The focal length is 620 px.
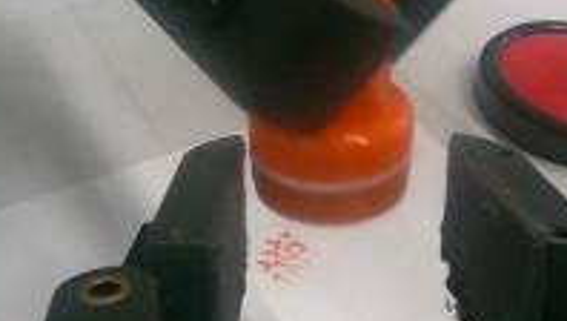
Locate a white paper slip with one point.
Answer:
(113, 250)

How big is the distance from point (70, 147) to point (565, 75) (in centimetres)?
16.8

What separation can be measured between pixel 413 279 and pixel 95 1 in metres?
0.17

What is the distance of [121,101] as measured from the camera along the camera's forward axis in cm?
21.4

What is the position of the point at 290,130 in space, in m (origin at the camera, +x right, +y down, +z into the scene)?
(0.001, -0.004, 0.087)

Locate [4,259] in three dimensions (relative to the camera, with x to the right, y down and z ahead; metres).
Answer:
(-0.075, 0.026, 0.168)

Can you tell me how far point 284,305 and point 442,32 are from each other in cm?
14.2

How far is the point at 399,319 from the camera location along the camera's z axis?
0.518 ft

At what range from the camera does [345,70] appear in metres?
0.08

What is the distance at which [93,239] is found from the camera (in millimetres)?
173

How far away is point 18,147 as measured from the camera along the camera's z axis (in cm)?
19.7

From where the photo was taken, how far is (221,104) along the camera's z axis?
0.21m

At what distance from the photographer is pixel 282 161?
0.295ft

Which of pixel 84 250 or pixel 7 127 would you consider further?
pixel 7 127

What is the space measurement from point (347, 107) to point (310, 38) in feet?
0.06

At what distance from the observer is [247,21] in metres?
0.08

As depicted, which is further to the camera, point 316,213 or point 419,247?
point 419,247

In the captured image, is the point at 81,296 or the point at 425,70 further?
the point at 425,70
